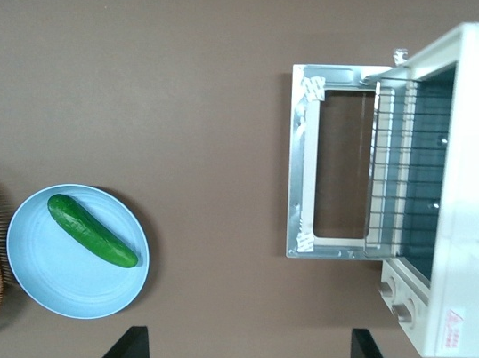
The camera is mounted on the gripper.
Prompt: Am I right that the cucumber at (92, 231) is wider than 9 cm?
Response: nope

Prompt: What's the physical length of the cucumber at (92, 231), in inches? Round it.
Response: 6 in

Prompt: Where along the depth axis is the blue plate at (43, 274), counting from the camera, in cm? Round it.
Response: 58 cm

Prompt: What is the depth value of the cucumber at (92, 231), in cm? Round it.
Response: 53 cm

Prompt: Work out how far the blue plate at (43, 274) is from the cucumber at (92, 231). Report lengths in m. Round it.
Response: 0.14 m

